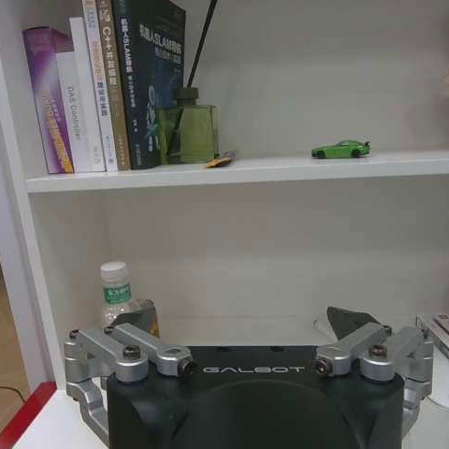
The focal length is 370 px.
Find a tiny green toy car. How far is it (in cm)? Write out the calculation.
Pixel: (340, 148)
Edge pixels: (312, 149), (369, 149)
Apparent size = 369 − 312 = 57 px
Real size ≈ 7.9 cm
Depth = focal length × real size ÷ apparent size = 370 × 7.9 ÷ 57 = 51.3 cm
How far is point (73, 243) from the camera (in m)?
0.64
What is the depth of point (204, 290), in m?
0.79
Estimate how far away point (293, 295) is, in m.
0.77
